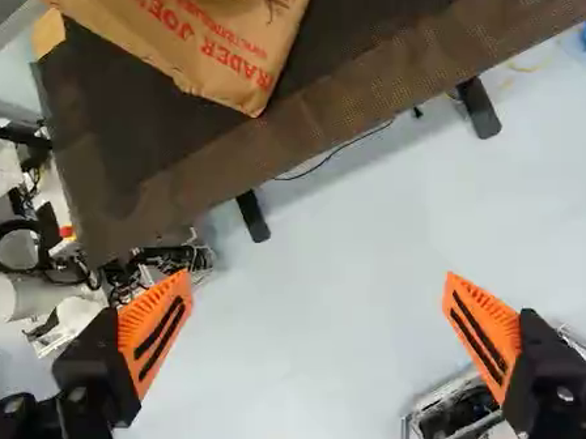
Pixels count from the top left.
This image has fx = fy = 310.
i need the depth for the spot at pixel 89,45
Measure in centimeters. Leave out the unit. 71
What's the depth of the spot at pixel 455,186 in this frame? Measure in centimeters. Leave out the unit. 102
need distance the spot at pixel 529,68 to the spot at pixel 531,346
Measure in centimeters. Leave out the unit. 123
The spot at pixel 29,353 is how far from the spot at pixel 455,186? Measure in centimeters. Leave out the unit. 209
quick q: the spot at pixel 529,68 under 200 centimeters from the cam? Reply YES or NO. YES.
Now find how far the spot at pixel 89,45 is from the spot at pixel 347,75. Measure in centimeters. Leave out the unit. 59
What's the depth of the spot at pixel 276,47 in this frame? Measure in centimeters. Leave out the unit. 50
